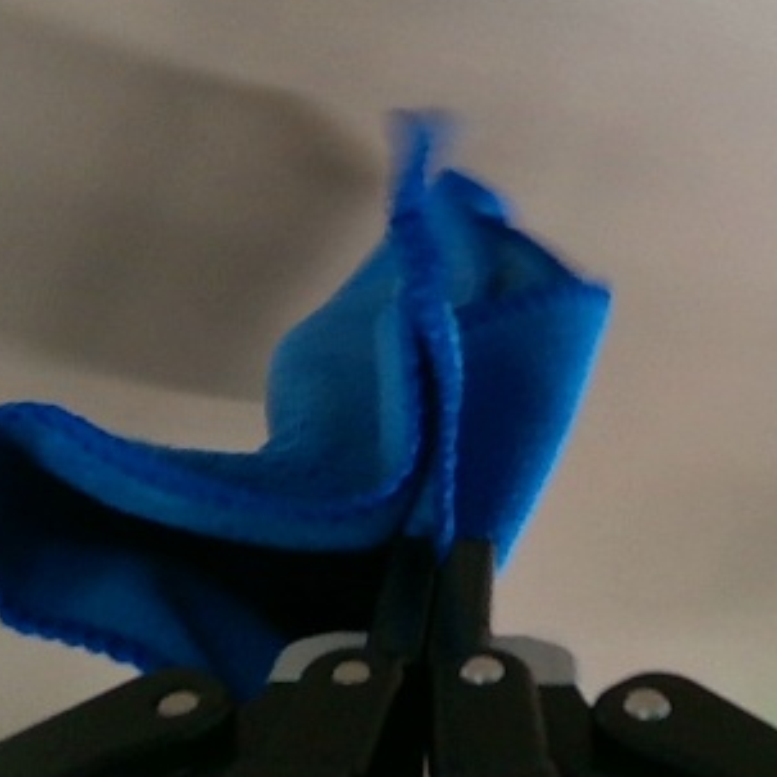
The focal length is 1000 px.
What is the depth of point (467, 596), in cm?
13.9
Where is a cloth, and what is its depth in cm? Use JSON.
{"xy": [424, 396], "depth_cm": 15.6}
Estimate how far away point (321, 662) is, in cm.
12.0
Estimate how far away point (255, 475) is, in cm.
16.5
